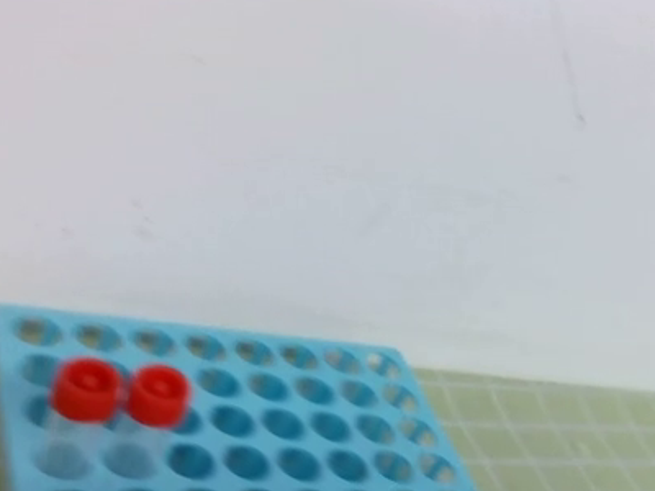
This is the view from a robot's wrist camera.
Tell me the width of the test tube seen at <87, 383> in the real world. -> ~2.4 cm
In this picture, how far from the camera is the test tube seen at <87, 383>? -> ~46.0 cm
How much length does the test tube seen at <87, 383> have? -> ~6.2 cm
